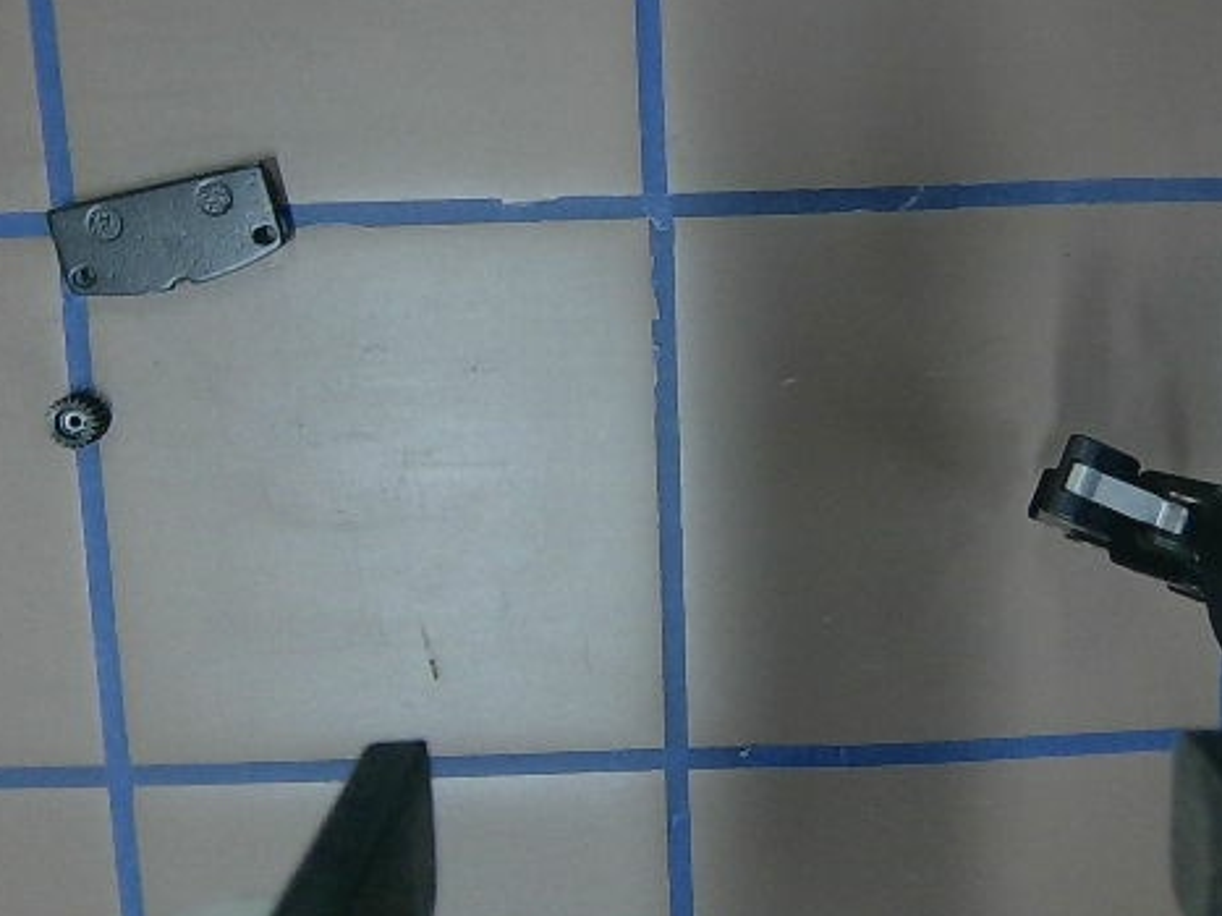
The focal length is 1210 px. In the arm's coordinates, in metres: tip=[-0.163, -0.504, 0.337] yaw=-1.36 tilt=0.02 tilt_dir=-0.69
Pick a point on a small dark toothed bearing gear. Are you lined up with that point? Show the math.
Small dark toothed bearing gear: at (79, 417)
Where the gripper would land: (721, 381)
Gap right in the image ~ -0.262 m
Gap up in the image ~ -0.006 m
Image right, in the arm's axes = (cos(yaw), sin(yaw)) = (cos(-1.36), sin(-1.36)) = (0.209, -0.978)
Image up, in the arm's axes = (-sin(yaw), cos(yaw)) = (0.978, 0.209)
Move = gap right * image right + gap up * image up = -0.262 * (0.209, -0.978) + (-0.006) * (0.978, 0.209) = (-0.061, 0.255) m
Goal = tip + move = (-0.163, -0.504) + (-0.061, 0.255) = (-0.224, -0.249) m
Length of the move = sqrt((-0.061)**2 + 0.255**2) = 0.262 m
Lined up (within 0.02 m)? 0.262 >= 0.02, so no
